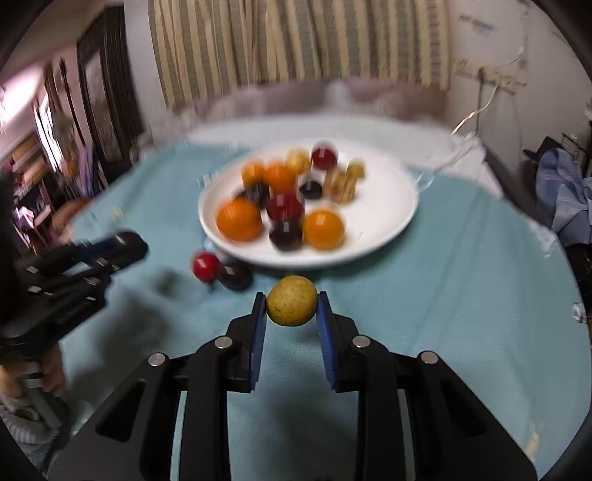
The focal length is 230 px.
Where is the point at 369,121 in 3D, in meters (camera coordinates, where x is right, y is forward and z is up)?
(0.187, 0.482, 0.294)

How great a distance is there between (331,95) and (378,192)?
863 mm

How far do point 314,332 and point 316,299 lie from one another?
5.8cm

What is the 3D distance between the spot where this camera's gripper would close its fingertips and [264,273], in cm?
8.5

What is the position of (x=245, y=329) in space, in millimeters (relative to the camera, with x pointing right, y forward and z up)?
(-19, 88, -36)

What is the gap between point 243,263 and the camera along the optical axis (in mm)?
198

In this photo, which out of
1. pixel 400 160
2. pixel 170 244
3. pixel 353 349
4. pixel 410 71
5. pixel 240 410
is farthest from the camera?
pixel 410 71

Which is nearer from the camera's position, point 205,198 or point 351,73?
point 205,198

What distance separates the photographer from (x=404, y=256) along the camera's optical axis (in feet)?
0.64

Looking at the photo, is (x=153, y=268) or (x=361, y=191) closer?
(x=153, y=268)

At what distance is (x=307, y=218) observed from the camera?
0.20 meters

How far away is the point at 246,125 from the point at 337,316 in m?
0.64

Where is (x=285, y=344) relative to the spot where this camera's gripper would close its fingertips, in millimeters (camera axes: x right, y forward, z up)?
(-7, 28, -40)

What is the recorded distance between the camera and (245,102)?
1.01m

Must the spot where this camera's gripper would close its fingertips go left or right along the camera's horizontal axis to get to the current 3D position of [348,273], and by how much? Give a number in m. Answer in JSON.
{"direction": "right", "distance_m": 0.048}

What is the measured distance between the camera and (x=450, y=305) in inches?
5.58

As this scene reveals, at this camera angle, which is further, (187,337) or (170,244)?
(170,244)

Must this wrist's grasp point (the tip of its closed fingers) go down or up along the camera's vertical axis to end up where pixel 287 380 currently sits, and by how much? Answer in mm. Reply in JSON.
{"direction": "down", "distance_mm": 59}

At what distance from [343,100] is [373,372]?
108.5 centimetres

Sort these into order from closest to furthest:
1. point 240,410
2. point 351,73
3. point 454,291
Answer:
point 240,410, point 454,291, point 351,73

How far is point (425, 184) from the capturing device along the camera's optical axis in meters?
0.26

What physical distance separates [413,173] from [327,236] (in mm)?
192

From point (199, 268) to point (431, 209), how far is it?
10.05 inches

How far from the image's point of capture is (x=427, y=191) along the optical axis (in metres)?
0.25

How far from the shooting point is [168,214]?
31.0cm

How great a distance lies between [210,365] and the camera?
0.06m

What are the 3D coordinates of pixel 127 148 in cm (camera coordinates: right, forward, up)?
(-112.5, 115.1, 63.1)
